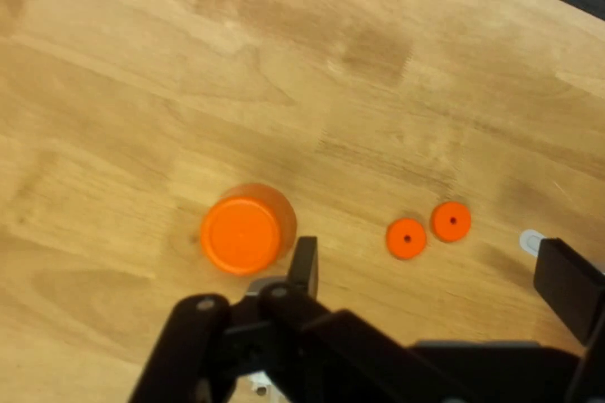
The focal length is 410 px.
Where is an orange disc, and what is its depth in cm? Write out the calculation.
Location: (406, 238)
Edge pixels: (386, 238), (426, 238)
Size in pixels = 426 - 386 = 40 px
Actual size: about 3.8 cm
Depth = focal length * actual size / size in pixels = 410 * 3.8 / 40 = 39.0 cm
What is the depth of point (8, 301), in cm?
34.8
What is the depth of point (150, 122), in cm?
35.8
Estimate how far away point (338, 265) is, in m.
0.38
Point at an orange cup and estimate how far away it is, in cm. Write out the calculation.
Location: (249, 224)
Edge pixels: (224, 194), (271, 263)
Size in pixels = sqrt((271 - 224)^2 + (263 - 194)^2) = 83 px
Actual size: about 6.0 cm
Depth = focal length * actual size / size in pixels = 410 * 6.0 / 83 = 29.6 cm
